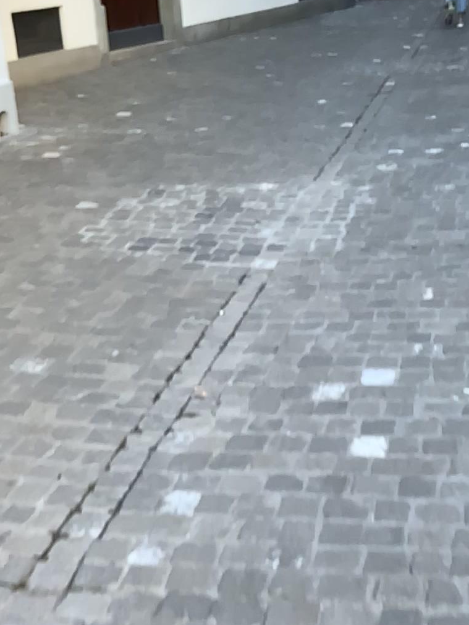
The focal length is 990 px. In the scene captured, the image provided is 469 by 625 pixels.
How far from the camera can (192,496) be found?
2461mm

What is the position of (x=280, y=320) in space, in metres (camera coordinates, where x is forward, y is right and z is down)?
(3.53, 0.16, 0.03)

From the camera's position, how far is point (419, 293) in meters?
3.68

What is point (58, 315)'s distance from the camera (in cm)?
370

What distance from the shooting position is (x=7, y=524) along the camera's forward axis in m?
2.39

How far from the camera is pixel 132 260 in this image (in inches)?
168

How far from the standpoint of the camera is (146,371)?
3.20 m

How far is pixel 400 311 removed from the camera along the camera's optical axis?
3515 mm

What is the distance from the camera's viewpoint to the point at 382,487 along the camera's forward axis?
7.90 feet

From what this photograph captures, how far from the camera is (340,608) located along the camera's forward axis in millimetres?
1983
